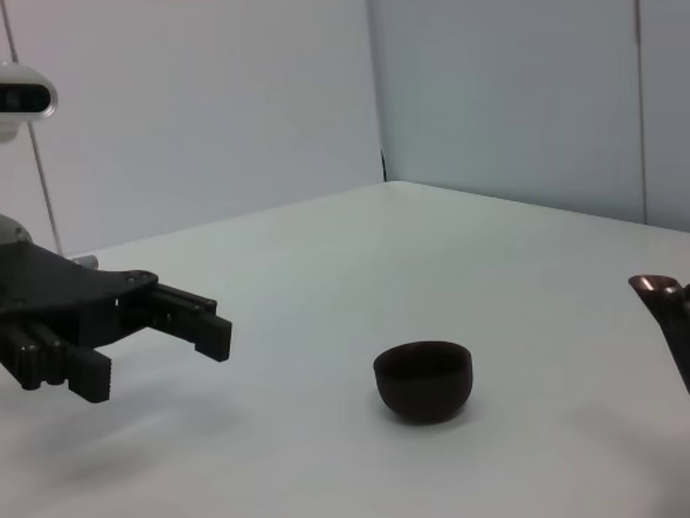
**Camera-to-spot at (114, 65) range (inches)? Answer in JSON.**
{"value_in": 32.7}

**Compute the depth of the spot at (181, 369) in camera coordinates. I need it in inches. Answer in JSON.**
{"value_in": 20.7}

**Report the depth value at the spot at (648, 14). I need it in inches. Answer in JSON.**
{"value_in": 26.0}

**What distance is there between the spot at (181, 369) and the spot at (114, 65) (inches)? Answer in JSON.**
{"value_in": 16.7}

